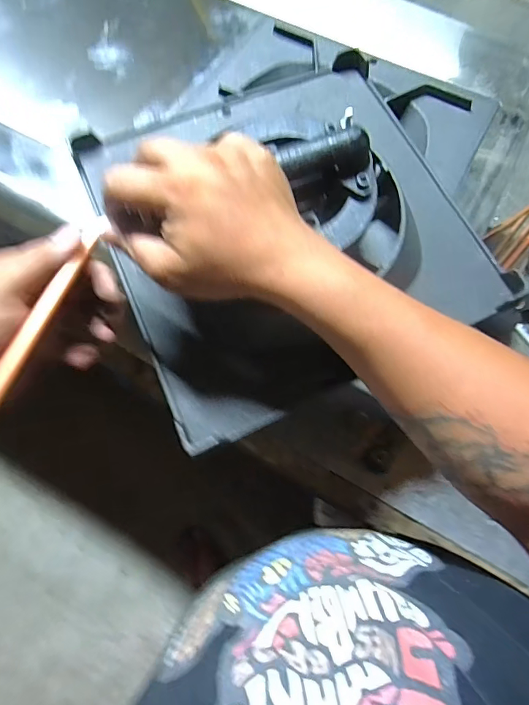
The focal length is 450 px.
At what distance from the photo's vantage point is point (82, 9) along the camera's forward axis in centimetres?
51.6

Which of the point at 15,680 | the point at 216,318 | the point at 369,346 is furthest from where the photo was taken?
the point at 15,680

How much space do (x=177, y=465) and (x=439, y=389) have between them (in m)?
1.185

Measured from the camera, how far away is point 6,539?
4.249ft

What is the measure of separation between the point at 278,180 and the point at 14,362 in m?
0.188

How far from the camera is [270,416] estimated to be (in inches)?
13.39

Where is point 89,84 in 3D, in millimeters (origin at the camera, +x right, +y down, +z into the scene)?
(-191, -294, 478)

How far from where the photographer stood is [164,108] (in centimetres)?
46.6

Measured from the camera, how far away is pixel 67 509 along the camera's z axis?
1334 millimetres

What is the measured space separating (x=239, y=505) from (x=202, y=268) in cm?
115.2

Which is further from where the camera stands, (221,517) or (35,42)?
(221,517)

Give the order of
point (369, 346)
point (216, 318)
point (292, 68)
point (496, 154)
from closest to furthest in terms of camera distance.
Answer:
point (369, 346) < point (216, 318) < point (496, 154) < point (292, 68)

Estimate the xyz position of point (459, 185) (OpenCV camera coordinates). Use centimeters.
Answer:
(19.5, -16.7, 42.7)

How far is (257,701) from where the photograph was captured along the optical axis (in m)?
0.256

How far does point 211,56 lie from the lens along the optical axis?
48.9cm

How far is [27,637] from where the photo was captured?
4.088 ft

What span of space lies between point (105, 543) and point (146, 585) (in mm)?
162

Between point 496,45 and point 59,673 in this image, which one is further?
point 59,673

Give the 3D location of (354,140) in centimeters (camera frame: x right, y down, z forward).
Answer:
(6.5, -15.2, 30.6)

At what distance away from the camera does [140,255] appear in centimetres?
26.8

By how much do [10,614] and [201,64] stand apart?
1.394 meters

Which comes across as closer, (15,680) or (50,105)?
(50,105)

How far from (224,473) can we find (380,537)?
99.8 cm
